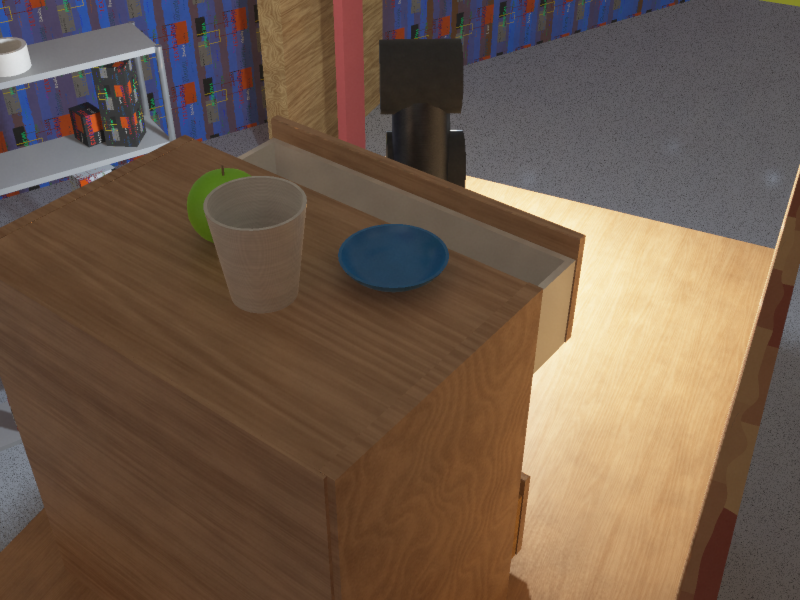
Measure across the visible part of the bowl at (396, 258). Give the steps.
Real size ≈ 10.2 cm
Opposite edges: (338, 258), (448, 258)
Size in pixels = 448 - 338 = 110 px
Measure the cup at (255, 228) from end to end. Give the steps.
Real size ≈ 12.1 cm
Opposite edges: (255, 176), (255, 312)
Size in pixels = 312 - 176 = 136 px
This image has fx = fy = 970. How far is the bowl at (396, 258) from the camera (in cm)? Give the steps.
Distance = focal length * real size / size in pixels = 970 * 10.2 / 110 = 89.9 cm
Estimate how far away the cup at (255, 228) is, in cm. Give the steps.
Distance = focal length * real size / size in pixels = 970 * 12.1 / 136 = 86.3 cm
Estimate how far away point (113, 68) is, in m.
2.140
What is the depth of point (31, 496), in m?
2.357
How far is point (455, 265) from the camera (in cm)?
91.9
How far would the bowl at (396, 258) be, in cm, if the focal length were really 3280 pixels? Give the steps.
Distance = focal length * real size / size in pixels = 3280 * 10.2 / 110 = 304.1 cm
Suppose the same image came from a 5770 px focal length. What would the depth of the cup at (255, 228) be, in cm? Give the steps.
Distance = focal length * real size / size in pixels = 5770 * 12.1 / 136 = 513.4 cm
